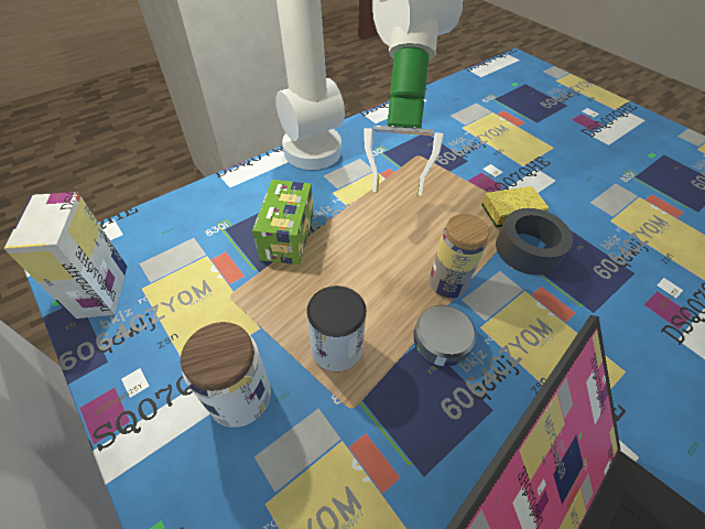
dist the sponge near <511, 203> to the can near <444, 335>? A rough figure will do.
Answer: A string stretched from the sponge near <511, 203> to the can near <444, 335> would measure 32 centimeters.
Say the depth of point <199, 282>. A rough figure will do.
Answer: The camera sees point <199, 282> at a depth of 65 centimeters.
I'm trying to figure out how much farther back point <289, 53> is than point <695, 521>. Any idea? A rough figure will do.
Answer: The depth offset of point <289, 53> relative to point <695, 521> is 23 centimeters.
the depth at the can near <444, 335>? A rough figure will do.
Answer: From where the picture was taken, the can near <444, 335> is about 56 centimeters away.
